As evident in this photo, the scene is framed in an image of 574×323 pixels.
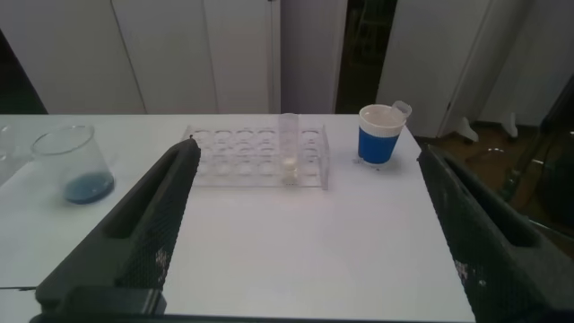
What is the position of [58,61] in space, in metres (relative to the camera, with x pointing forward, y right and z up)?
(1.229, -0.966, 0.443)

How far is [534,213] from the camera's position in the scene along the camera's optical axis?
130.6cm

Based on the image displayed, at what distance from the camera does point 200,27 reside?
1256 mm

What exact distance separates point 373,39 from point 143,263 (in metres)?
2.915

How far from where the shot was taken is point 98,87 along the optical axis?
1.374 metres

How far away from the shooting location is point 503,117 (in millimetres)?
1871

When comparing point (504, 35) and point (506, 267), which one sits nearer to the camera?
point (506, 267)

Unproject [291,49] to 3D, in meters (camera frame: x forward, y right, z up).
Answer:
(1.261, 0.026, 0.501)

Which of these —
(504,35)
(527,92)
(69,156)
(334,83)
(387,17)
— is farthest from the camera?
(387,17)

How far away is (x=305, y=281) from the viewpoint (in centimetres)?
35.9

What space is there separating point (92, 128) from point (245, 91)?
903 millimetres

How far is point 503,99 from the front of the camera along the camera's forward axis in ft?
5.914

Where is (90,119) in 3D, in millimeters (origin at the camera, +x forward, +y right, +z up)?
(662, -447, 104)

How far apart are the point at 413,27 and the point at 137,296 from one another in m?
1.662

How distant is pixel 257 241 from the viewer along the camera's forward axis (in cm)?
40.3

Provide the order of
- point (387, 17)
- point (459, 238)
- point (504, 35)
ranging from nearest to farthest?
1. point (459, 238)
2. point (504, 35)
3. point (387, 17)

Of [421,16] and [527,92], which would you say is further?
[527,92]

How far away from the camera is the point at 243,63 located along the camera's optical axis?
1205 mm

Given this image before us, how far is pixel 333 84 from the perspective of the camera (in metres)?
1.295

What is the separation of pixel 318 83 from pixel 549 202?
116.9 centimetres

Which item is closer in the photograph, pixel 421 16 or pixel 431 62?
pixel 421 16

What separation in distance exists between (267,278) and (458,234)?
0.304 meters

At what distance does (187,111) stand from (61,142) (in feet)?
3.788
